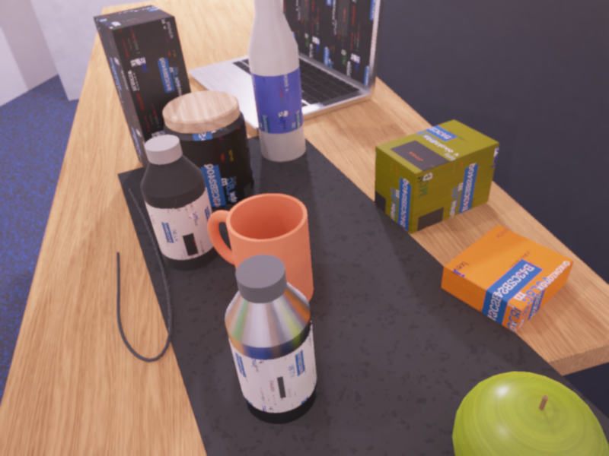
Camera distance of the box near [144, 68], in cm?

The box near [144, 68] sits 54.4 centimetres from the camera.

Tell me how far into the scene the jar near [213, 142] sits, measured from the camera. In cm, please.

From the look of it, the jar near [213, 142] is 51.5 centimetres from the camera.

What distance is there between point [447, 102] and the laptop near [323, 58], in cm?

Measured in 3D, the distance from point [447, 102] to the laptop near [323, 58] is 43.3 centimetres.

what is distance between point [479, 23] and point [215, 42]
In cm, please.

Measured point to point, point [479, 23] and point [215, 42] are 55.5 centimetres apart.

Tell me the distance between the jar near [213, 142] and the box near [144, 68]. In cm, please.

The real-world distance between the jar near [213, 142] and the box near [144, 68] is approximately 12.3 centimetres.

